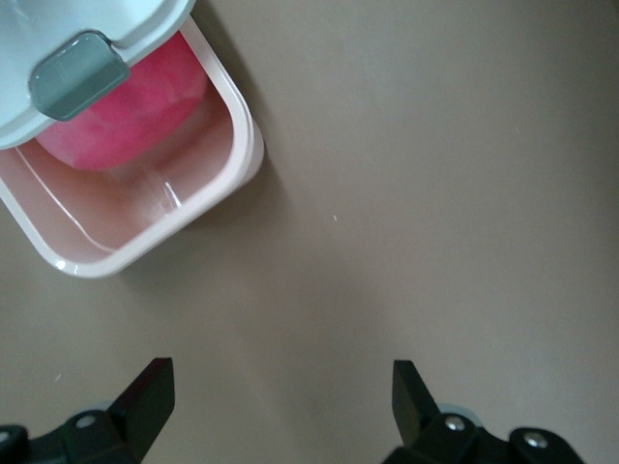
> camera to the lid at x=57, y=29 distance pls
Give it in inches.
The lid at x=57, y=29 sits about 10.7 inches away.
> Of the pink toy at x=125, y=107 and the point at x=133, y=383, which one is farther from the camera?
The pink toy at x=125, y=107 is farther.
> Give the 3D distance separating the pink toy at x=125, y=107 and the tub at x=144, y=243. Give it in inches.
Around 5.1 inches.
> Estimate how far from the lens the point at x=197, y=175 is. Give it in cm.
Estimated at 45.4 centimetres.
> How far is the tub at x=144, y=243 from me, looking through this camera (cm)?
The tub at x=144, y=243 sits about 31.8 centimetres away.
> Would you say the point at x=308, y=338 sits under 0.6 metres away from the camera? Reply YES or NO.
YES.
